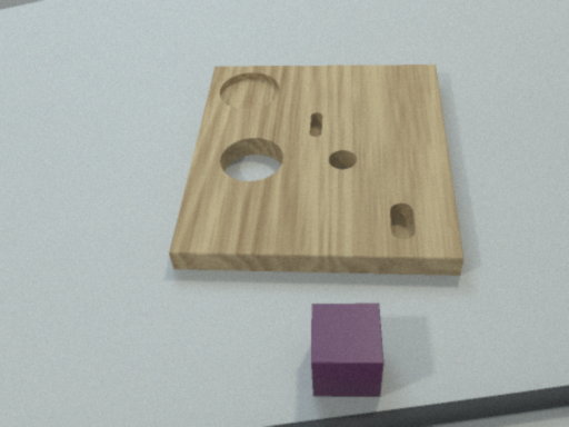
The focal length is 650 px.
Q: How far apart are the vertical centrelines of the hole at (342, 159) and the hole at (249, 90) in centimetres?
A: 7.2
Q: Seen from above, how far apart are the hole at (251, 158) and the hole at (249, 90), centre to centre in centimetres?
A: 5.3
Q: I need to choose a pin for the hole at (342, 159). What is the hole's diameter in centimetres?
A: 1.3
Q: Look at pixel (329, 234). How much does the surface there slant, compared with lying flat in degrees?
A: 0
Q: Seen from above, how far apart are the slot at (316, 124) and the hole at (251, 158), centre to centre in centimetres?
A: 3.9
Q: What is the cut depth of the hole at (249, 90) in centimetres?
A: 0.4
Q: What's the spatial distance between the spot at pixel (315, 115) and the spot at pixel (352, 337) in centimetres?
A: 14.0
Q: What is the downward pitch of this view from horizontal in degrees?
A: 47
